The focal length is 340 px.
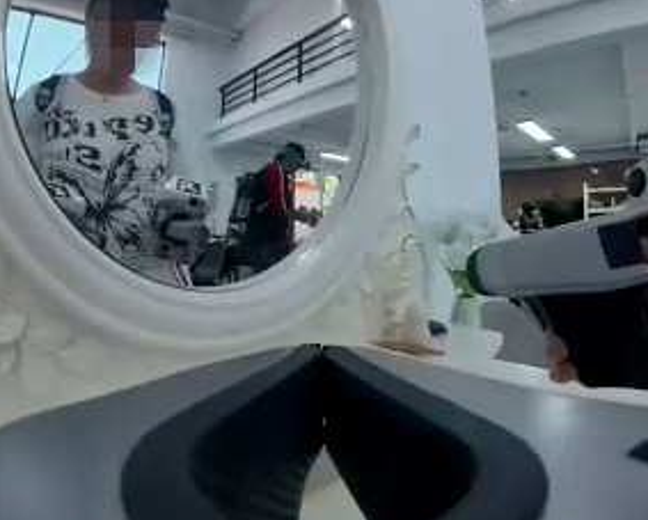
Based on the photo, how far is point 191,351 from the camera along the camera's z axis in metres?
0.31

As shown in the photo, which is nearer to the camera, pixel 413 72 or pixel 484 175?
pixel 413 72

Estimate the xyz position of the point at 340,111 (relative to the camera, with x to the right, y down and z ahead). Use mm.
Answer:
(23, -212, 462)

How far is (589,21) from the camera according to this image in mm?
1848

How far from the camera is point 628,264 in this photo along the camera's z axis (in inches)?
4.71

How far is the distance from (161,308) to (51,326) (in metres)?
0.09

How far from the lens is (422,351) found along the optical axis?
46.5 centimetres

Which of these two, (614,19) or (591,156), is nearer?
(614,19)

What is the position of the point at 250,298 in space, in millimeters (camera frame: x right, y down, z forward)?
(-73, 40, 349)

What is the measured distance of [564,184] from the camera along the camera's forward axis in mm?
4807

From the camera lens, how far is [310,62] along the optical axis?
44.5 cm

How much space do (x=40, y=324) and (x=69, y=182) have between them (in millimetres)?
116

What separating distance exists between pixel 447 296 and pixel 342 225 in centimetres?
27.8

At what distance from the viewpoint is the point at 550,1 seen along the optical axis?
1.97 metres

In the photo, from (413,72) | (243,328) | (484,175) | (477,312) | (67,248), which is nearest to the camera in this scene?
(67,248)

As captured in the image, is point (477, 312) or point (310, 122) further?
point (477, 312)

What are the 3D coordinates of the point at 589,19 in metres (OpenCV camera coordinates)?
(2.099, -1.737, 1.844)

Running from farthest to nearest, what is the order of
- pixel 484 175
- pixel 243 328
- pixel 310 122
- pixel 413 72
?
pixel 484 175, pixel 413 72, pixel 310 122, pixel 243 328

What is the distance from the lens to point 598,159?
4.44 m

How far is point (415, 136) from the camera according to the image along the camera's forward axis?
0.52 meters

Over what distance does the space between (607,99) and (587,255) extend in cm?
483.9

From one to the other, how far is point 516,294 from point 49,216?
0.999 ft

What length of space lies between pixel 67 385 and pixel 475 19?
1260 millimetres
